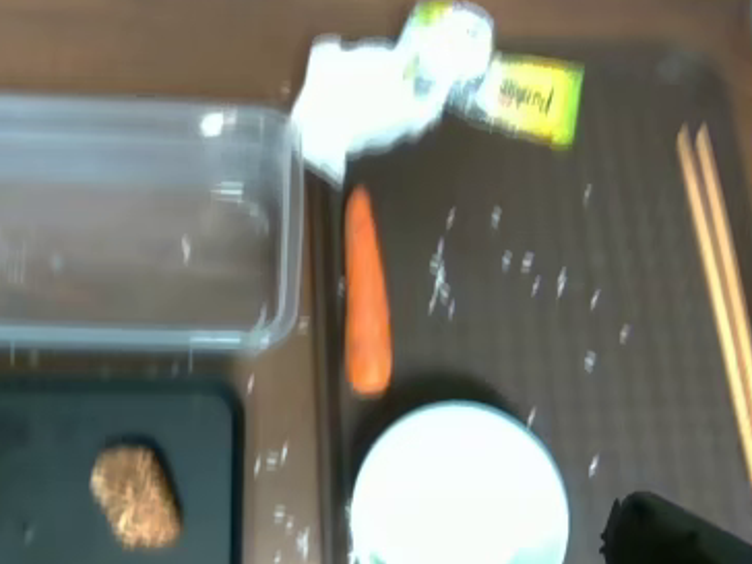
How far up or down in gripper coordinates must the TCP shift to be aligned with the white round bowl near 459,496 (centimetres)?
21.7 cm down
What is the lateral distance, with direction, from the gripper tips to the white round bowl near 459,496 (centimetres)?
10.1 cm to the right
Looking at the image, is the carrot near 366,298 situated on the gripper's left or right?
right
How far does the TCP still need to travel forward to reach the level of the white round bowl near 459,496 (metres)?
approximately 0.238 m
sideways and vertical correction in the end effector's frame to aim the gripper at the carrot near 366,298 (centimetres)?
4.6 cm to the right / 11.7 cm down
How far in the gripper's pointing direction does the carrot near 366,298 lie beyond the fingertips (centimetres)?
approximately 30.6 cm
